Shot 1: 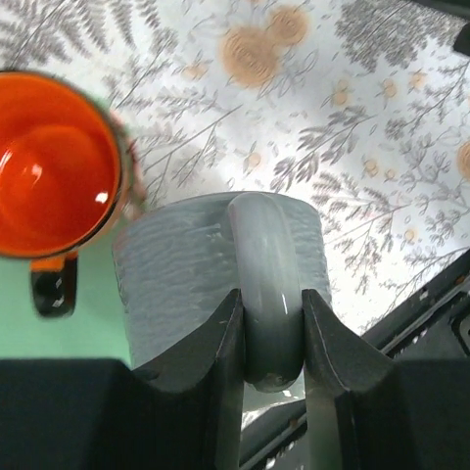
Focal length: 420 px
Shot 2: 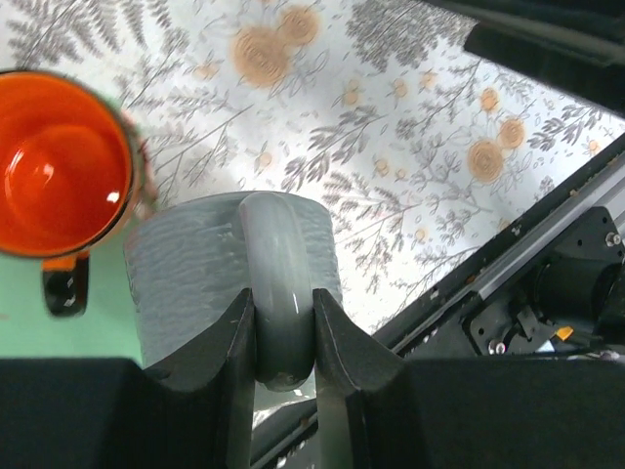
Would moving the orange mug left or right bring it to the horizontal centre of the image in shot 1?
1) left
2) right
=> 2
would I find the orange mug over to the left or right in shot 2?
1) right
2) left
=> 2
